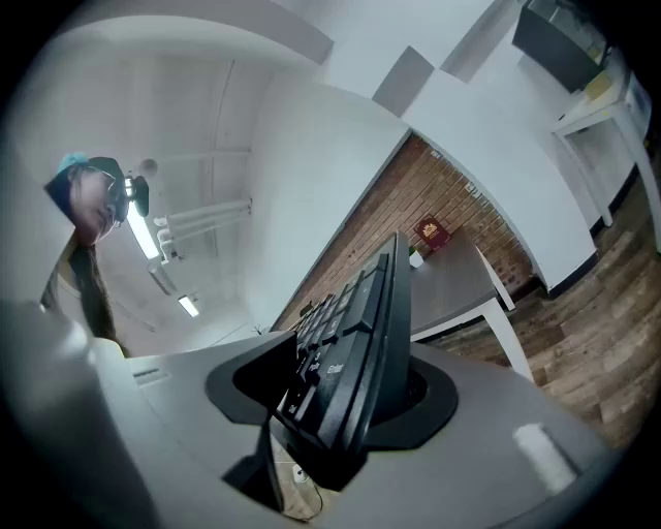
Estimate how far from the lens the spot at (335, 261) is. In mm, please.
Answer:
1670 millimetres
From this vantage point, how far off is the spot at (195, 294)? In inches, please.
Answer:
113.7 inches
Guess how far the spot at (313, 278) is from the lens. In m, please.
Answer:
2.013 metres
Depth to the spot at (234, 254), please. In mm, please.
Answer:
3043 millimetres
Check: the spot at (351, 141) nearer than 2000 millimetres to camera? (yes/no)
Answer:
yes
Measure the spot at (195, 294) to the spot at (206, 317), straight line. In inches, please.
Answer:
42.4 inches
